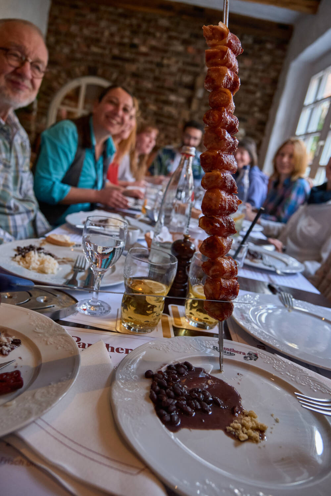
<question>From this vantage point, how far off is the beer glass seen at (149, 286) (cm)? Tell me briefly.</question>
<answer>Close to 68.7 cm.</answer>
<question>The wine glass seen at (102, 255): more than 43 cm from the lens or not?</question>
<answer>Yes</answer>
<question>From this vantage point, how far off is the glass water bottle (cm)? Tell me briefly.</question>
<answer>Looks like 113.3 cm.</answer>
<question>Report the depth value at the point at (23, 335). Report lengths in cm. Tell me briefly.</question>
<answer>Somewhere near 55.4 cm.</answer>
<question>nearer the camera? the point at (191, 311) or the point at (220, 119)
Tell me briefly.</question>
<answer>The point at (220, 119) is nearer the lens.</answer>
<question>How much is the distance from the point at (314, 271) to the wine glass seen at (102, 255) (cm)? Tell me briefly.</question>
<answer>Roughly 113.5 cm in a straight line.</answer>
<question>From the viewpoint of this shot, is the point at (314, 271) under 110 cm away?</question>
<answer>No</answer>
